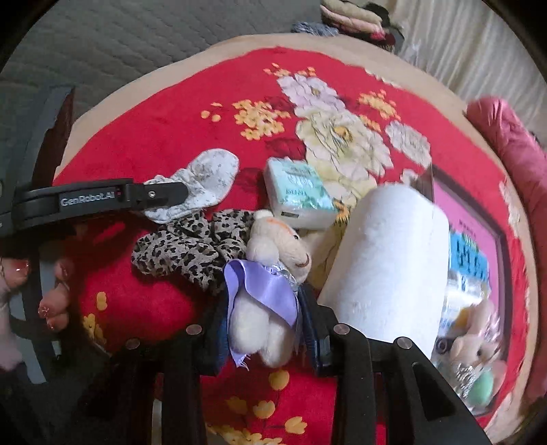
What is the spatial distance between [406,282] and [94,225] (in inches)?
10.77

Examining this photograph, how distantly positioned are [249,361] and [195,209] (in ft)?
0.412

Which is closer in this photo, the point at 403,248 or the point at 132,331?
the point at 403,248

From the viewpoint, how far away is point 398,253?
106 millimetres

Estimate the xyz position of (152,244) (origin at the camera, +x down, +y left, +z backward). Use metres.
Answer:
(0.008, 0.089, -0.143)

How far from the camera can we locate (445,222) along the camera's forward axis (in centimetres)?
12.2

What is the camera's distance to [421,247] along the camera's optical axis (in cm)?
10.7

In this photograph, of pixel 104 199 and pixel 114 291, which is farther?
pixel 114 291

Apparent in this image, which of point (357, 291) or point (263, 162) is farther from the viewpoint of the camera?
point (263, 162)

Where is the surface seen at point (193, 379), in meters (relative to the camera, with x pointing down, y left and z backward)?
(0.045, 0.024, -0.051)

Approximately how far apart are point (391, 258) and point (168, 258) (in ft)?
0.477

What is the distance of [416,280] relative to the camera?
97 millimetres

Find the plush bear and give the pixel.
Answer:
[270, 274]

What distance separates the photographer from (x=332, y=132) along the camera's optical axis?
27.1cm

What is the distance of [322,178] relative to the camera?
22.3 centimetres

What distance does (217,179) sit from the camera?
0.171 m

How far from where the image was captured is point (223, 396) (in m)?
0.119

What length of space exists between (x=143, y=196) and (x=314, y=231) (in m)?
0.145
